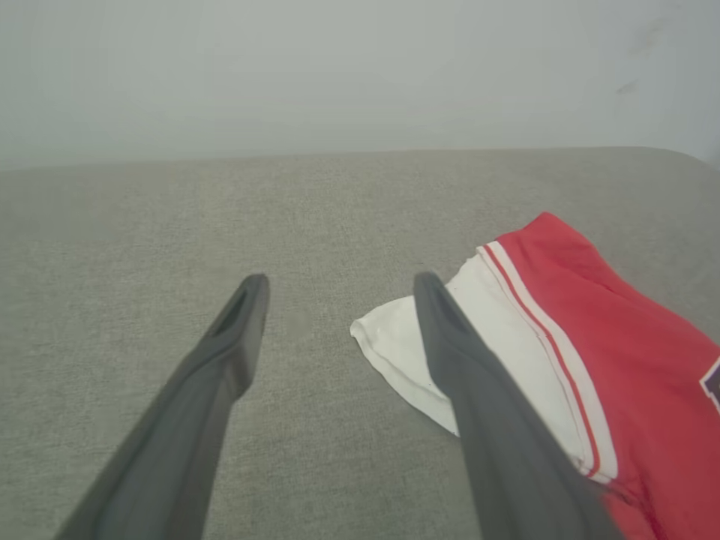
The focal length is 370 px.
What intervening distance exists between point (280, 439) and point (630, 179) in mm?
494

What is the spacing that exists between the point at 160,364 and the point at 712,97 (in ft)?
3.63

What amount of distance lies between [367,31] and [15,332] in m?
0.52

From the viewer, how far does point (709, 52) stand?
657mm

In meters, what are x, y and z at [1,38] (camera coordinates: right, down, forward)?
(-0.428, -0.276, 0.398)

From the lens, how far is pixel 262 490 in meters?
0.18

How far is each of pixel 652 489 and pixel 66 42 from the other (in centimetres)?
68.2

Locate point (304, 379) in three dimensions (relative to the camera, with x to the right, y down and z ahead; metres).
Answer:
(-0.034, 0.066, 0.223)

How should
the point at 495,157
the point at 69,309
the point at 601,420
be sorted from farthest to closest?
the point at 495,157 > the point at 69,309 > the point at 601,420

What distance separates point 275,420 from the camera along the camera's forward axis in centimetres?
20.6

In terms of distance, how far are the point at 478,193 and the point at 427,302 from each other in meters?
0.32

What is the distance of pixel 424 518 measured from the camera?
7.35 inches

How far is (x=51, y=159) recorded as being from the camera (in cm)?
51.0

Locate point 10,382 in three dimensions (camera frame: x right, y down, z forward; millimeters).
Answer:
(-202, 66, 204)

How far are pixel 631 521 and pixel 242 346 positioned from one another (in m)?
0.21

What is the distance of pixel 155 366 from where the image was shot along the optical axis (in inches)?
8.61

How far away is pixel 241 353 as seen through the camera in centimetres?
8.1

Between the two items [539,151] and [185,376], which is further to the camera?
[539,151]

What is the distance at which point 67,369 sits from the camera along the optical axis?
0.21 m

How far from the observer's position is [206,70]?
483 millimetres

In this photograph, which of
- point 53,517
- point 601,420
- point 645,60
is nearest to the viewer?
point 53,517

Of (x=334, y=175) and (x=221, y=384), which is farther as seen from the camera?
(x=334, y=175)

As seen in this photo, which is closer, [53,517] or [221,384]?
[221,384]
